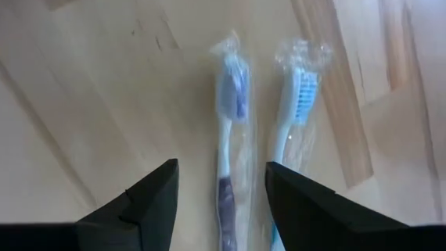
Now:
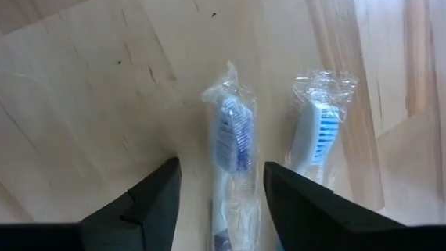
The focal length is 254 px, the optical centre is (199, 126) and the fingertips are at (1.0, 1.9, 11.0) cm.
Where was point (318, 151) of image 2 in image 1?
[298, 111]
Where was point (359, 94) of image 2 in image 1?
[339, 63]
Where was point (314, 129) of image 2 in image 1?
[294, 91]
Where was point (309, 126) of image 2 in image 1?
[290, 88]
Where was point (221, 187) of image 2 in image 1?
[225, 133]
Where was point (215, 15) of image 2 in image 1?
out of view
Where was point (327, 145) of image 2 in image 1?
[306, 106]
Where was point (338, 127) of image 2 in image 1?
[316, 91]
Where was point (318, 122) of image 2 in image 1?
[298, 85]
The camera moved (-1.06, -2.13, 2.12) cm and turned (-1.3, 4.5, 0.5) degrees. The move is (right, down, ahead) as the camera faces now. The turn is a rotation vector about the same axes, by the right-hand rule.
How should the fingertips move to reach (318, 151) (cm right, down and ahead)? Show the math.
Same point in image 1: (298, 111)
Lens distortion: small
With the camera's turn undone = (298, 111) rotated by (1.3, -4.5, -0.5) degrees = (276, 105)
Shift in y = 105 - 151 = -46 px
Pixels from centre = 105 - 126 = -21 px
Depth = (focal length * move down - pixels from centre * move ahead) / shift = (254 * (-2.13) - (-21) * 2.12) / (-46) = (-541.02 - (-44.52)) / (-46) = -496.5 / (-46) = 10.8 cm
Right of the camera = (x - centre x) * depth / focal length = (318 - 199) * 10.8 / 254 = 5.1 cm
Down from the camera = (y - centre y) * depth / focal length = (151 - 126) * 10.8 / 254 = 1.1 cm
Offset = (right, down, depth) - fingertips = (5.1, 1.1, 10.8) - (1.0, 1.9, 11.0) = (4.1, -0.8, -0.2) cm
Between the fingers? maybe
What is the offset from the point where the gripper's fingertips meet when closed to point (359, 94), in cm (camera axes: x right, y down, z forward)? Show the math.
Same point in image 1: (339, 63)
Lens distortion: small
With the camera's turn undone = (339, 63) rotated by (1.3, -4.5, -0.5) degrees = (314, 58)
Shift in x = 314 - 359 = -45 px
Pixels from centre = 314 - 199 = 115 px
Depth = (focal length * move right - pixels from centre * move ahead) / shift = (254 * (-1.06) - 115 * 2.12) / (-45) = (-269.24 - 243.8) / (-45) = -513.04 / (-45) = 11.4 cm
Right of the camera = (x - centre x) * depth / focal length = (359 - 199) * 11.4 / 254 = 7.2 cm
Down from the camera = (y - centre y) * depth / focal length = (94 - 126) * 11.4 / 254 = -1.4 cm
Offset = (right, down, depth) - fingertips = (7.2, -1.4, 11.4) - (1.0, 1.9, 11.0) = (6.2, -3.3, 0.4) cm
Between the fingers? no
